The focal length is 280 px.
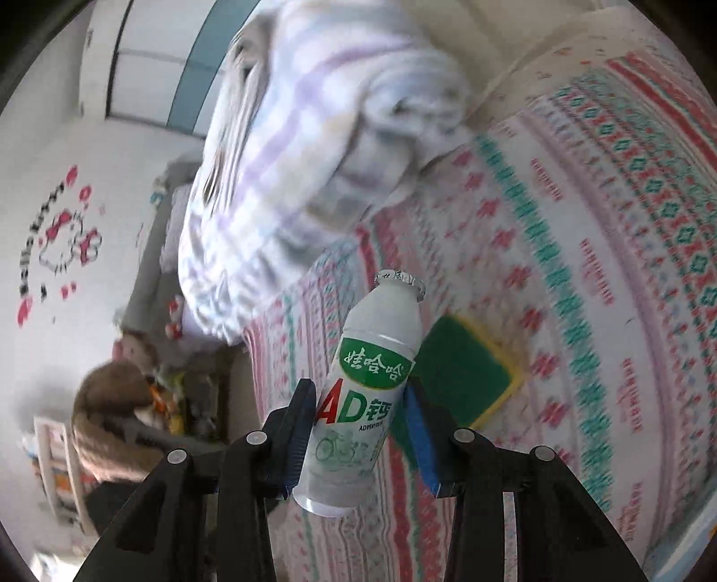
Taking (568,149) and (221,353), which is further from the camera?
(221,353)

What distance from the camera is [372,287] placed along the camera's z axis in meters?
0.255

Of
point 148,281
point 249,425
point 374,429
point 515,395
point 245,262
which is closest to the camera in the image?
point 374,429

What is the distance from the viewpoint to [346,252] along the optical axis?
29.3 centimetres

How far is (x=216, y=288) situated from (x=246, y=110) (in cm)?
35.5

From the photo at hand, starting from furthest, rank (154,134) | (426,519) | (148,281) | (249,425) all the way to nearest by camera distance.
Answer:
(154,134) > (148,281) > (249,425) > (426,519)

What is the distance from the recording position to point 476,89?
0.170m

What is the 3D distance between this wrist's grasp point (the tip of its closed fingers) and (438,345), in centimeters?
5.2

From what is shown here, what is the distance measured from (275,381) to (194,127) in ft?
9.121

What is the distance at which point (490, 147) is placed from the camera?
17.0 cm

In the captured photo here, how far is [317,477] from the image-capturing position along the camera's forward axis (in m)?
0.097

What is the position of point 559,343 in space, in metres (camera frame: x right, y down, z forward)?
(0.109, 0.016, 0.123)

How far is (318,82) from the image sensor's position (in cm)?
11.1

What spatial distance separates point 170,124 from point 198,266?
2622 mm

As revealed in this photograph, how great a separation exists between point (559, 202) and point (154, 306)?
1.932m

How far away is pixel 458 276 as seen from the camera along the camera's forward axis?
0.184 m

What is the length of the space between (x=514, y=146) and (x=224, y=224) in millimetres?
301

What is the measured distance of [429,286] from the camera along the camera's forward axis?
204mm

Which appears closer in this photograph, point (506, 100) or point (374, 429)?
point (374, 429)

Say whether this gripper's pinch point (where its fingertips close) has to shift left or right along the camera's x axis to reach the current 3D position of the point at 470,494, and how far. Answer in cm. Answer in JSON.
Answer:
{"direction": "right", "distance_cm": 2.7}

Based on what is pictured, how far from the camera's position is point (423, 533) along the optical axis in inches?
6.16

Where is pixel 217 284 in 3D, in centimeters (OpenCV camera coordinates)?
(-25.4, -5.3, 44.2)

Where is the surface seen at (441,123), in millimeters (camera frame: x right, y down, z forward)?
(51, -121, 139)

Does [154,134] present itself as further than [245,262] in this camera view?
Yes

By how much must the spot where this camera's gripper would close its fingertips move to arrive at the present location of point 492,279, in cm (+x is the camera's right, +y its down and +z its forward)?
(8.4, -5.9, 3.4)

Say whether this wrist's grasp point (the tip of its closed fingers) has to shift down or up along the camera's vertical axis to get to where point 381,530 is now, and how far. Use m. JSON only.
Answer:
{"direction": "down", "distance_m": 0.152}

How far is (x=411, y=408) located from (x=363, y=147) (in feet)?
0.524
